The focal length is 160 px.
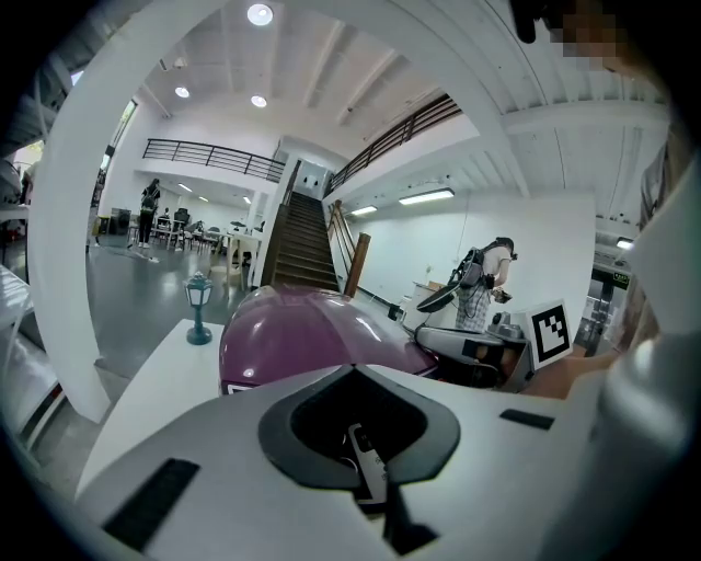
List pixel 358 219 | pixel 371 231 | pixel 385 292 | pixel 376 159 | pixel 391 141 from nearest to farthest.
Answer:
pixel 391 141
pixel 376 159
pixel 385 292
pixel 371 231
pixel 358 219

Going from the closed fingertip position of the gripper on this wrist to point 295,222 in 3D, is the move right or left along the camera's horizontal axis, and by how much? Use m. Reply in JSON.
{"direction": "left", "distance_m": 1.424}

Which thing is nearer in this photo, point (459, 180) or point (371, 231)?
point (459, 180)

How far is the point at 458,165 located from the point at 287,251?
3309 millimetres

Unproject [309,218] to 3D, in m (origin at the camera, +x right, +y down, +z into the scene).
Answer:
(-1.170, -1.875, 4.504)

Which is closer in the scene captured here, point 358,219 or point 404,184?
point 404,184

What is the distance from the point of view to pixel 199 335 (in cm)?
35.7

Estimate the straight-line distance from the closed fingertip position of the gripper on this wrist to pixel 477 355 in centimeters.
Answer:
14.2

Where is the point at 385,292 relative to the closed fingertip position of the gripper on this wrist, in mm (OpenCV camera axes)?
(832, 148, 3822)

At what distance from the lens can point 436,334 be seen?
0.18 metres

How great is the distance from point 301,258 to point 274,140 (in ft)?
17.45

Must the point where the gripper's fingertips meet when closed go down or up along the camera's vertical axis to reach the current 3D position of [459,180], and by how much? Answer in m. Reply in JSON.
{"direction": "up", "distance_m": 1.781}

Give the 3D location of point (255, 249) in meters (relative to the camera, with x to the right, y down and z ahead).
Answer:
(-1.366, -0.500, 2.185)

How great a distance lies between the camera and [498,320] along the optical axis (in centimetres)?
17.6

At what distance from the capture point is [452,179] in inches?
88.40

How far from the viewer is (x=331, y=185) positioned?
5535 mm

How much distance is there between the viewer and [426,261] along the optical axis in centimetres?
304.1

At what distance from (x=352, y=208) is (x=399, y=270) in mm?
2588

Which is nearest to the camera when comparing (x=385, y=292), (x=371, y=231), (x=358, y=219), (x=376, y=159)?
(x=376, y=159)

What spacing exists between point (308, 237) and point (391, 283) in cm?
227.5

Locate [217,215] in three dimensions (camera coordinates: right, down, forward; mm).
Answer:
(-5442, -2814, 5443)

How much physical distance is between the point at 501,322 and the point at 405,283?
3.40 m

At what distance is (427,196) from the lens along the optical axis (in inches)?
97.66

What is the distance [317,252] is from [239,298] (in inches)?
81.60

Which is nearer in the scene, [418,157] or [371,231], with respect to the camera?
[418,157]

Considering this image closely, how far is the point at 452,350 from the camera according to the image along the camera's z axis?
164 mm

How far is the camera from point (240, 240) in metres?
1.92
